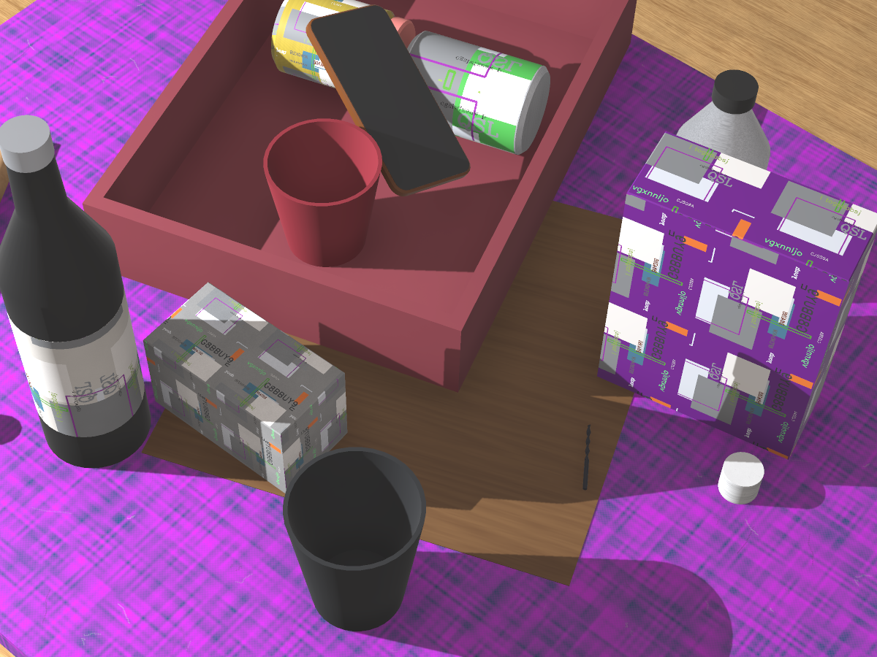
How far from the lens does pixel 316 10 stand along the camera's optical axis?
1369mm

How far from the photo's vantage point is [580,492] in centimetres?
118.8

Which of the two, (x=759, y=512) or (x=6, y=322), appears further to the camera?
(x=6, y=322)

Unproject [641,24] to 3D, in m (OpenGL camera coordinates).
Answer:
(0.315, 0.473, -2.627)

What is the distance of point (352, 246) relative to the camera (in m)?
1.29

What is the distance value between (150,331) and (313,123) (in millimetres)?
198

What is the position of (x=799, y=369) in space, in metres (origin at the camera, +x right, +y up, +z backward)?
(0.241, -0.027, -1.127)

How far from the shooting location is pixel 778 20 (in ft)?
8.65

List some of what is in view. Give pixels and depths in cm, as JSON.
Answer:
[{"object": "box", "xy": [731, 291], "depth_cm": 110.4}]

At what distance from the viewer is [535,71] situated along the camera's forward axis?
1.33m

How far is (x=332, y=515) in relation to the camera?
111.9cm

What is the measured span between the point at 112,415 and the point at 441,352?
0.768 ft

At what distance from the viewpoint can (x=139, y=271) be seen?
128.2cm

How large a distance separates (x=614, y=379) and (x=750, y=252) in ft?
0.67

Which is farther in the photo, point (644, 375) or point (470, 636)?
point (644, 375)

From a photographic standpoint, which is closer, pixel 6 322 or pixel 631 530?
pixel 631 530

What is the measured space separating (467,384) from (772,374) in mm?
227

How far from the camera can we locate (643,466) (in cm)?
120.2
